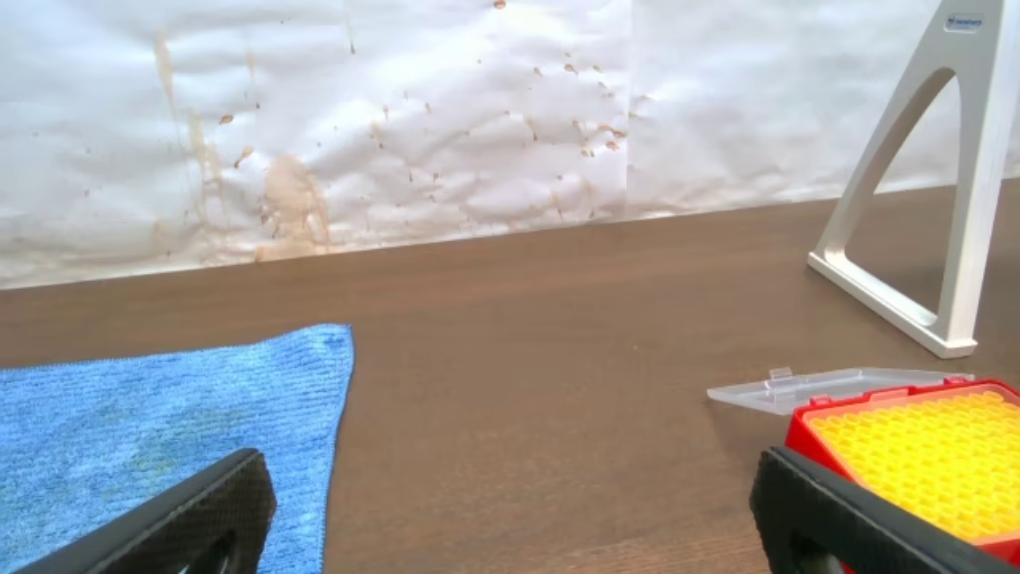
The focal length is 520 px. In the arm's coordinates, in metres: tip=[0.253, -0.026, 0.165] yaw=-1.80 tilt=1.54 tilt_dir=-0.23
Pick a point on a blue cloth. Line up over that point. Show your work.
Blue cloth: at (115, 424)
Going straight down, the gripper lands: below the image
Gap right in the image ≈ -0.291 m
Gap up in the image ≈ 0.186 m
Image right, in the arm's axes = (cos(yaw), sin(yaw)) = (cos(-1.80), sin(-1.80)) = (-0.227, -0.974)
Image up, in the arm's axes = (-sin(yaw), cos(yaw)) = (0.974, -0.227)
Move = gap right × image right + gap up × image up = -0.291 × (-0.227, -0.974) + 0.186 × (0.974, -0.227) = (0.247, 0.241) m
New position = tip + move = (0.253, -0.026) + (0.247, 0.241) = (0.500, 0.215) m
Distance to move = √(0.247² + 0.241²) = 0.345 m
Lined up already (within 0.02 m)? 0.345 ≥ 0.02, so no
